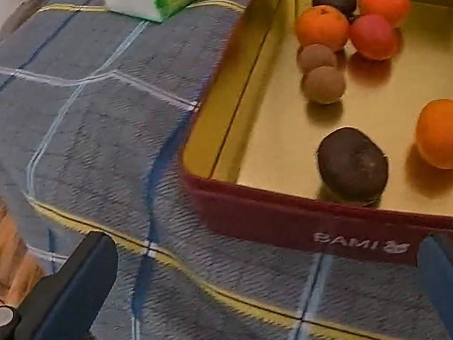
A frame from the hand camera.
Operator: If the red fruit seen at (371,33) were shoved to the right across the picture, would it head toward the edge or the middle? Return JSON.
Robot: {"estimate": "the edge"}
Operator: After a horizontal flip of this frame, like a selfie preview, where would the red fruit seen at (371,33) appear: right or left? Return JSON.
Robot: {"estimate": "left"}
